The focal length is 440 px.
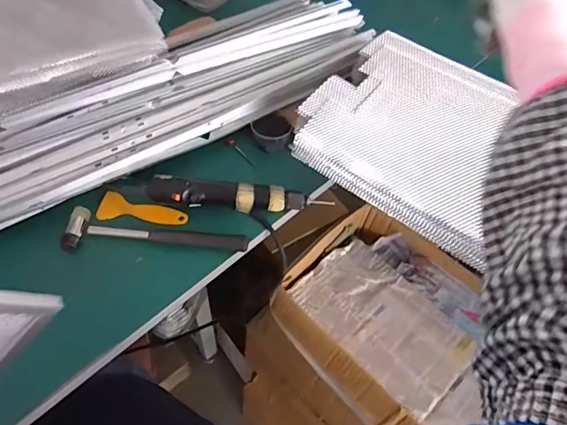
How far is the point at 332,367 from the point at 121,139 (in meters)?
0.45

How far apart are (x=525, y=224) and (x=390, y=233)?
0.48 m

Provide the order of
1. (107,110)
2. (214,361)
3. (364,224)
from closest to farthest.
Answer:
(107,110)
(364,224)
(214,361)

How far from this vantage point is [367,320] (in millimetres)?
725

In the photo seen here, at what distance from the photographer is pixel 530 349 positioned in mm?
291

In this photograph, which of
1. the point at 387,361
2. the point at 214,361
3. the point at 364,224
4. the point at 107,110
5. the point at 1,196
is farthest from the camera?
the point at 214,361

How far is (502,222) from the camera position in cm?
36.3

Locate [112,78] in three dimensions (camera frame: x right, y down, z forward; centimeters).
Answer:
(-24.3, -19.0, 59.8)

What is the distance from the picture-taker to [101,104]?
61.2 centimetres

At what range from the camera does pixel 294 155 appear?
690mm

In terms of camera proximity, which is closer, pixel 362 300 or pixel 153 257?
pixel 153 257

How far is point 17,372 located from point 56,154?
0.29 m

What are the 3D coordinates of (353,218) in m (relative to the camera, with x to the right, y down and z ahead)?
(0.123, 0.010, 0.789)

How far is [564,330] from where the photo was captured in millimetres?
282

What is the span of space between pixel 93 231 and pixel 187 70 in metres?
0.28

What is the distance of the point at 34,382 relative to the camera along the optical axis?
1.797ft

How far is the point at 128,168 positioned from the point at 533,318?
1.672 ft

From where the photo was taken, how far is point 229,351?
3.941 feet

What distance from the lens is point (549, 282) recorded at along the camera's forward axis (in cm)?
30.8

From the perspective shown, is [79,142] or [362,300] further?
[362,300]

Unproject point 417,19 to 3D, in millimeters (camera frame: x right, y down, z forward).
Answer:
(275, -398, 915)

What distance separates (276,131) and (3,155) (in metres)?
0.39

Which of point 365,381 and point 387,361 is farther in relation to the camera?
point 387,361
